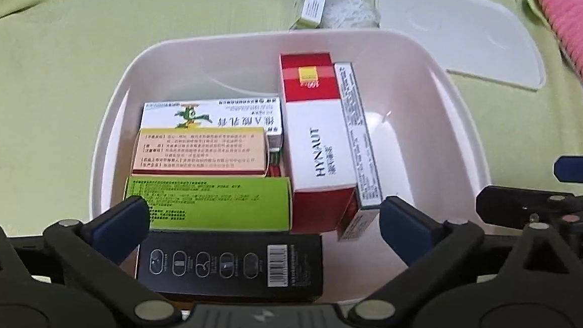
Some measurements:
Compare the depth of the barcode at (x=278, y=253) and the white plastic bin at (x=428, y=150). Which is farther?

white plastic bin

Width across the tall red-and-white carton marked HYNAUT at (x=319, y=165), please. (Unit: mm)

49

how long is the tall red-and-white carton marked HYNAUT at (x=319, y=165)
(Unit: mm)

156

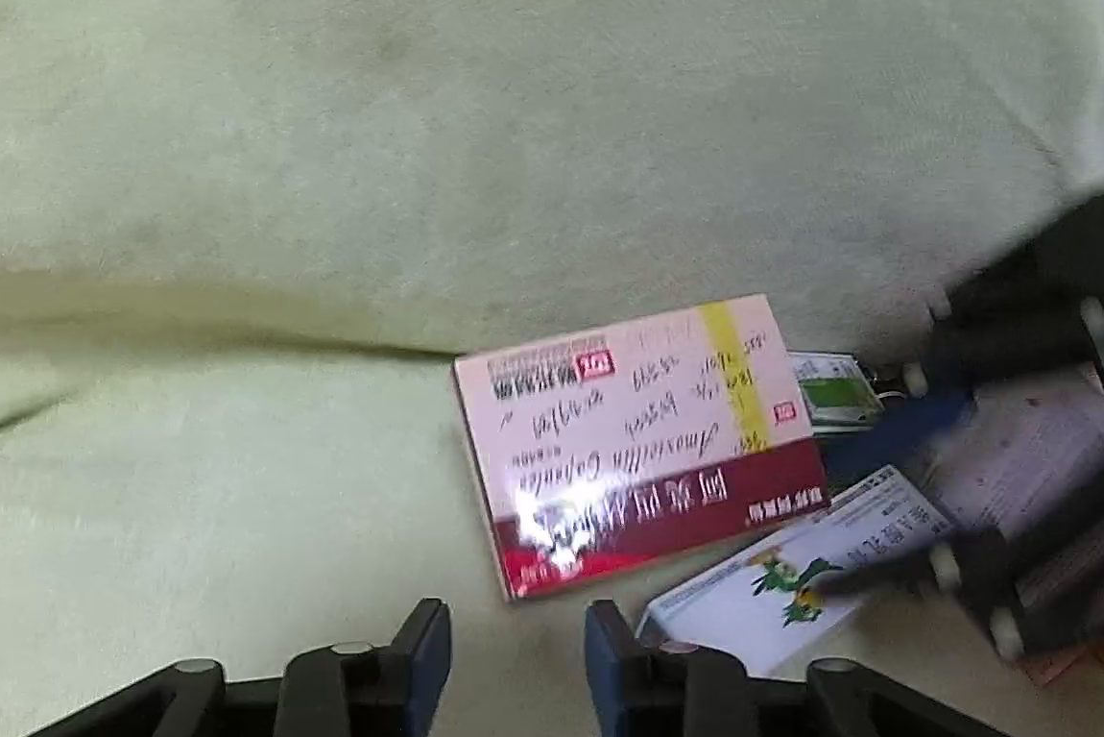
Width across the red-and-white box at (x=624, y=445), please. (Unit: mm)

69

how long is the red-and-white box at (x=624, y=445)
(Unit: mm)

100

